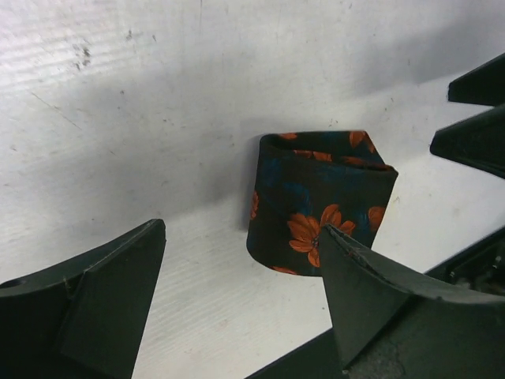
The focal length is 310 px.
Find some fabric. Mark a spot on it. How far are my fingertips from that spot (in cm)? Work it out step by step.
Where the fingertips would meet: pixel (240, 228), depth ~ 14.9 cm
Fabric: pixel (319, 178), depth ~ 16.5 cm
Ahead = object depth - fingertip depth = 16.5 - 14.9 = 1.6 cm
Right of the fingertips ~ 4.2 cm
Down from the fingertips ~ -2.5 cm
Straight-line distance = sqrt(ahead**2 + right**2 + down**2) = sqrt(1.6**2 + 4.2**2 + (-2.5)**2) = 5.1 cm
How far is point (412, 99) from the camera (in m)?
0.254
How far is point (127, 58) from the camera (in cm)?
16.0
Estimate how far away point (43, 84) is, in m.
0.148
